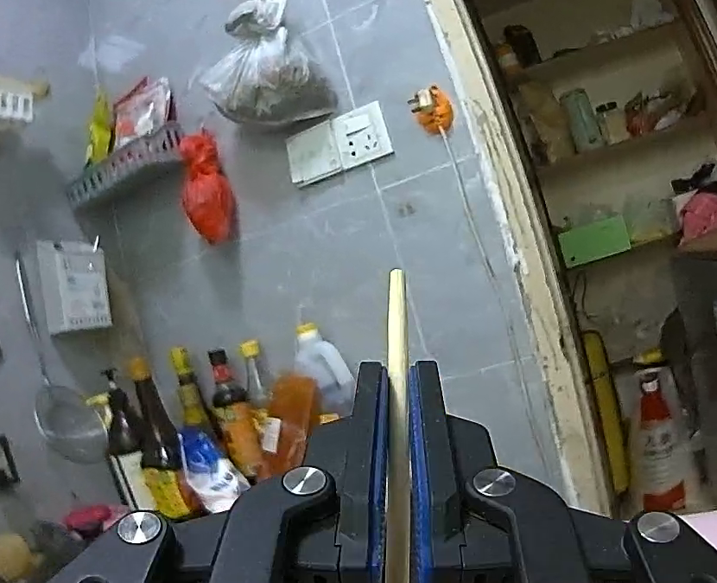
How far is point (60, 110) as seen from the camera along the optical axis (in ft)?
3.082

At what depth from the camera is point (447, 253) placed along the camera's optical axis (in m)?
0.761

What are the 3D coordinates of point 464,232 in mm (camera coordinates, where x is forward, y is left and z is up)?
(749, -152, 84)

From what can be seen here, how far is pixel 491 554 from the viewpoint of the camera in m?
0.071

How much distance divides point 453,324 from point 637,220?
53.64 inches

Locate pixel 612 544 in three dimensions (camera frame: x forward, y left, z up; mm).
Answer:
(68, -38, -40)

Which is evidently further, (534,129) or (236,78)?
(534,129)

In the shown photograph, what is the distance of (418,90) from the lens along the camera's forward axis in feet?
2.461

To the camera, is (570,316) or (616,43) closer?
(570,316)

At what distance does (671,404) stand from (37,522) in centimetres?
172.0

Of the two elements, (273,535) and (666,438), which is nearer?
(273,535)

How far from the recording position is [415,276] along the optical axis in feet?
2.568

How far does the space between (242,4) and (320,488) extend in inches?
33.54

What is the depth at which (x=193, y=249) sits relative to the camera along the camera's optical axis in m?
0.943

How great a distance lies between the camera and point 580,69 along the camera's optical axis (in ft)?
5.986

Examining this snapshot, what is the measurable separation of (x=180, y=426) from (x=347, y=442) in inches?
35.17

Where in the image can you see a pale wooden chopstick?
(393, 491)

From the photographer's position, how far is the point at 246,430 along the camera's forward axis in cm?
85.9
